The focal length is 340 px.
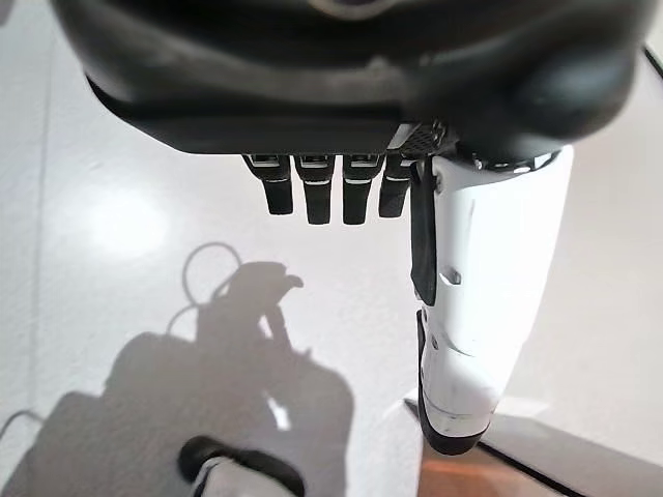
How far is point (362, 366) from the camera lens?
609mm

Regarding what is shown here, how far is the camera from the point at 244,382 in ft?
1.752

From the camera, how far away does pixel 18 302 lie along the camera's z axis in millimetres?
468

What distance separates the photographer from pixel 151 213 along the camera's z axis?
581mm

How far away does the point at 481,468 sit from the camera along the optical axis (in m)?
0.611

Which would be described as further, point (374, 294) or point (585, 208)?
point (585, 208)

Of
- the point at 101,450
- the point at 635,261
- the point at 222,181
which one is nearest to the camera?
the point at 101,450

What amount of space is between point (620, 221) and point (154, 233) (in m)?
1.227

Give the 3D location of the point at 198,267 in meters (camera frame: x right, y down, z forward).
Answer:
(-0.244, 0.043, 0.575)

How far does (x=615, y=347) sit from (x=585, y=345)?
0.326 feet

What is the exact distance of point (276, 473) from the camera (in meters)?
0.503

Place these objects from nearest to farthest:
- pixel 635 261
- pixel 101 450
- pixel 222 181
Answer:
pixel 101 450 < pixel 222 181 < pixel 635 261

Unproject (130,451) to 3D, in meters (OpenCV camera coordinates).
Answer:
(-0.286, 0.283, 0.453)

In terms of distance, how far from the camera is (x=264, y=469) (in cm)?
50.0

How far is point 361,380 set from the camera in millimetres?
599

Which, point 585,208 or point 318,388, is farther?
point 585,208

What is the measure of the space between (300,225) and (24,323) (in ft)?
1.445

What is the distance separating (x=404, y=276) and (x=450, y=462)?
0.341 m

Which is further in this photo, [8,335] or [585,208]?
[585,208]

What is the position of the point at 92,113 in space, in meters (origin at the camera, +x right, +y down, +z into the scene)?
(-0.451, -0.234, 0.609)

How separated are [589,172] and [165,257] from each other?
3.919ft

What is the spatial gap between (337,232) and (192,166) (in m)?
0.308

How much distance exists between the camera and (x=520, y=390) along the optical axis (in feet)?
2.267
